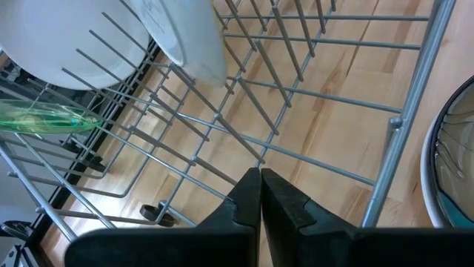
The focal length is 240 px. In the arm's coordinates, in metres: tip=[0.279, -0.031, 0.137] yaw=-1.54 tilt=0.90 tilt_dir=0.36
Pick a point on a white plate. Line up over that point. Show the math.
White plate: pixel (45, 26)
Spot straight below the gripper: (310, 222)
Error right in the picture: about -0.308 m
Error up in the picture: about 0.260 m
Picture right, in the arm's axes = (cos(yaw), sin(yaw)) = (cos(-1.54), sin(-1.54)) = (0.031, -1.000)
Picture up, in the arm's axes = (-sin(yaw), cos(yaw)) = (1.000, 0.031)
Move = error right * picture right + error up * picture up = -0.308 * (0.031, -1.000) + 0.260 * (1.000, 0.031) = (0.250, 0.316) m
New position = tip + move = (0.279, -0.031) + (0.250, 0.316) = (0.529, 0.285) m
Length of the move = sqrt(0.250^2 + 0.316^2) = 0.403 m
Lined up to begin with (within 0.02 m)? 0.403 >= 0.02, so no
